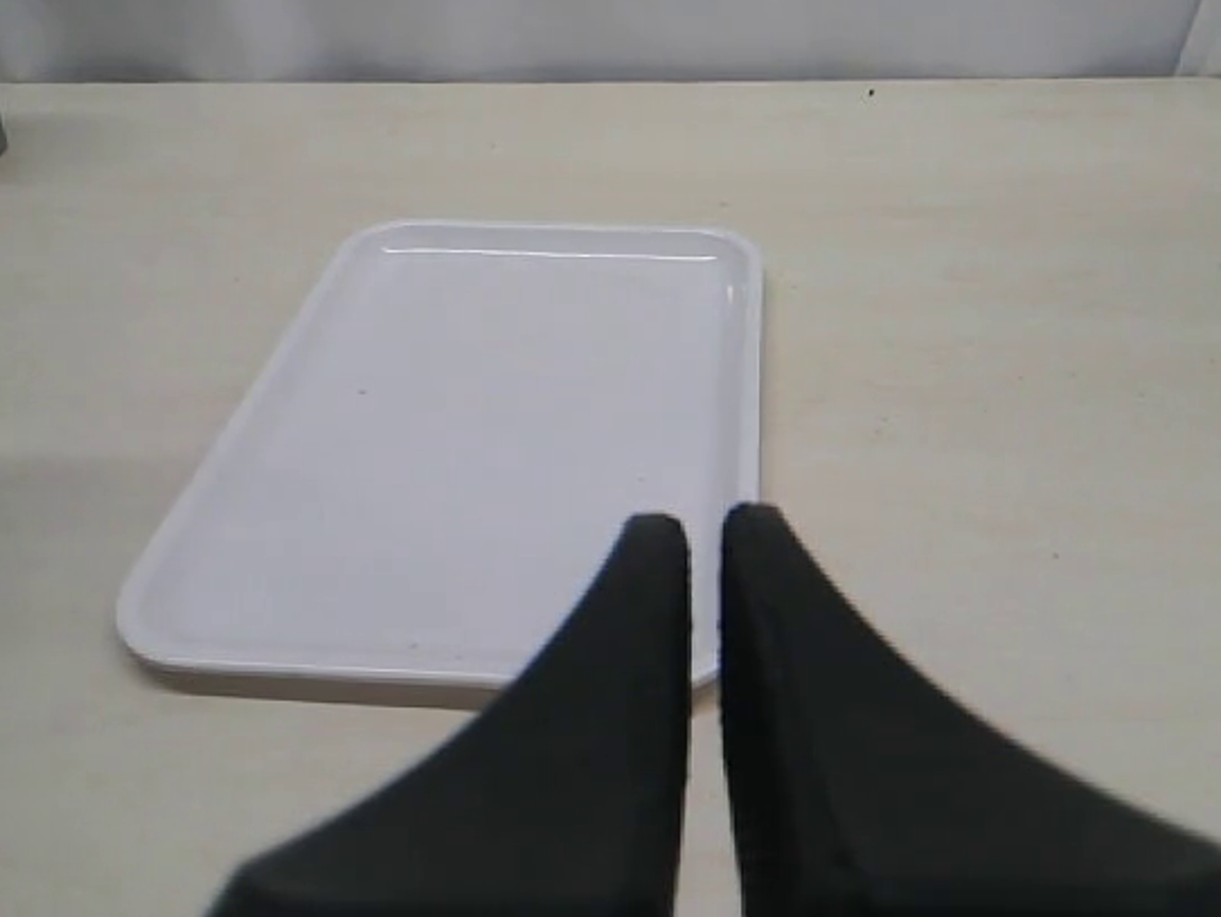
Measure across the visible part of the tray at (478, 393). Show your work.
Real size ~ 20.7 cm
Edge pixels: (214, 445), (758, 465)
Size in the image = sqrt((758 - 214)**2 + (465 - 445)**2) = 544 px
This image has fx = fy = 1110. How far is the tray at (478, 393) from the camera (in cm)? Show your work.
Depth = focal length * real size / size in the image = 1110 * 20.7 / 544 = 42.2 cm
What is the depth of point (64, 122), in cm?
70.9
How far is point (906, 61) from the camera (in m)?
0.738
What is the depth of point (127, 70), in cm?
76.9
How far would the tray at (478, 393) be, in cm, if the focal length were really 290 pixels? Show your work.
Depth = focal length * real size / size in the image = 290 * 20.7 / 544 = 11.0 cm
